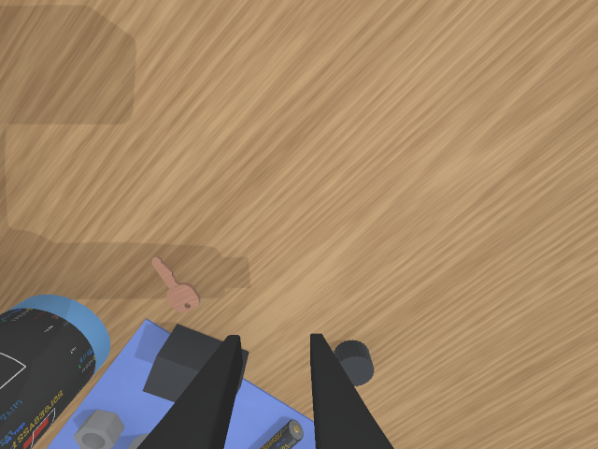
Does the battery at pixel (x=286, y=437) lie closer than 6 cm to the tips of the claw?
no
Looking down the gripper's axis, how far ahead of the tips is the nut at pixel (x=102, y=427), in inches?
roughly 2 in
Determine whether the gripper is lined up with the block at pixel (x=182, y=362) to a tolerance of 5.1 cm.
no
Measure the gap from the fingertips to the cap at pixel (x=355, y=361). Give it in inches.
roughly 3 in
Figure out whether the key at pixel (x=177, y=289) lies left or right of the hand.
left
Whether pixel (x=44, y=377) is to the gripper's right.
no
